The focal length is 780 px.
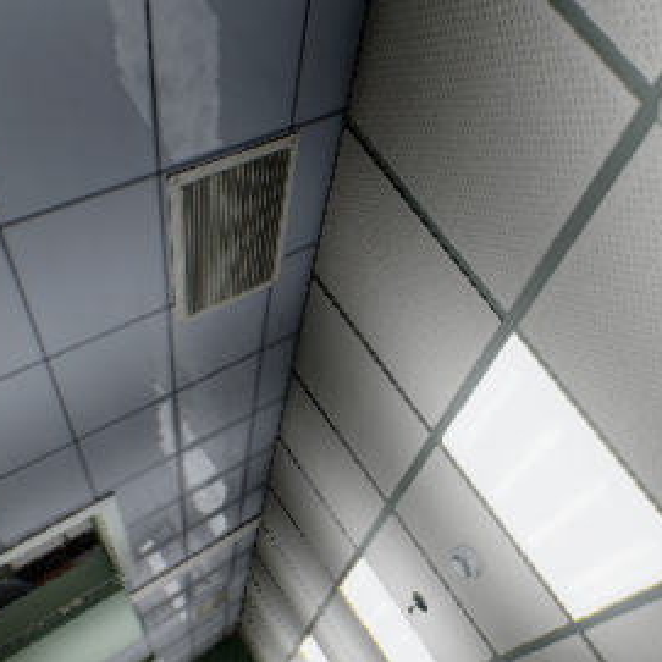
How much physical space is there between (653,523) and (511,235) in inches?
40.5

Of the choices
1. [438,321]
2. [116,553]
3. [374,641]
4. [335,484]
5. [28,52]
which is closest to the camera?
[28,52]

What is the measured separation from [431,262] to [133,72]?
3.72ft

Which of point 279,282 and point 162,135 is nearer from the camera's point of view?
point 162,135

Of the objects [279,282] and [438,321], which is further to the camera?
[279,282]

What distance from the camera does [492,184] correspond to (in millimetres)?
2338

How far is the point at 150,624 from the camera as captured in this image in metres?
8.12

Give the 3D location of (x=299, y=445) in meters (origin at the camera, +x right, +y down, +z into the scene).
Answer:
(-0.17, 0.76, 5.19)

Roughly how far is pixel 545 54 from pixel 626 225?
47 centimetres

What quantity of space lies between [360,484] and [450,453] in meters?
1.27

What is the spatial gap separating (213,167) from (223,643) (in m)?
11.0

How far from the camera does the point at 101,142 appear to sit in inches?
95.3

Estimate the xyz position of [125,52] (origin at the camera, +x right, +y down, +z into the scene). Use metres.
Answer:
(-0.50, -0.71, 2.20)

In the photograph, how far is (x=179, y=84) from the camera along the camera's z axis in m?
2.39

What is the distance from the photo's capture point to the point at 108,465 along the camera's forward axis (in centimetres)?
431

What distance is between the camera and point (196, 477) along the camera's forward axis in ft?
17.4

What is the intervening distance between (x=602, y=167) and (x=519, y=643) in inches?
102

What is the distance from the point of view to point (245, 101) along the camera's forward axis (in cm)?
260

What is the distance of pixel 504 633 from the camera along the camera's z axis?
373 centimetres

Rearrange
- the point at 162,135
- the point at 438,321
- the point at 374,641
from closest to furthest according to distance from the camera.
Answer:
the point at 162,135, the point at 438,321, the point at 374,641

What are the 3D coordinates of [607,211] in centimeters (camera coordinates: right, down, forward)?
(73, -31, 197)

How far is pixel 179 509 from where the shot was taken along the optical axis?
18.5 ft

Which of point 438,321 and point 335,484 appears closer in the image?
point 438,321
